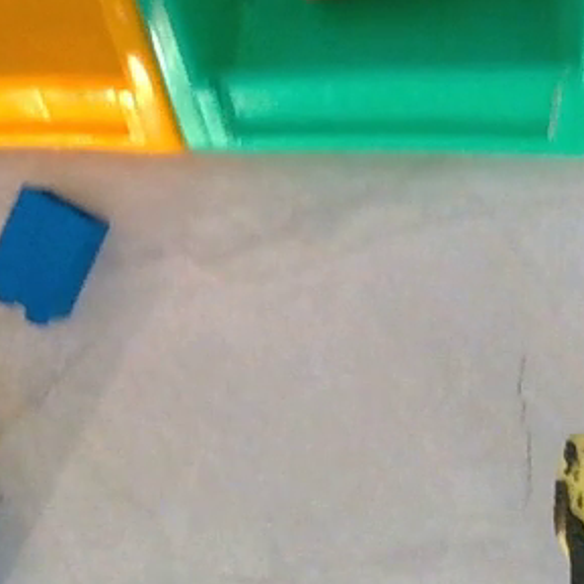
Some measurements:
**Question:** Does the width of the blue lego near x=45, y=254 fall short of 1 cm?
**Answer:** no

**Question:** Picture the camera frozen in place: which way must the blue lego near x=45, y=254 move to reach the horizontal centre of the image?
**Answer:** right

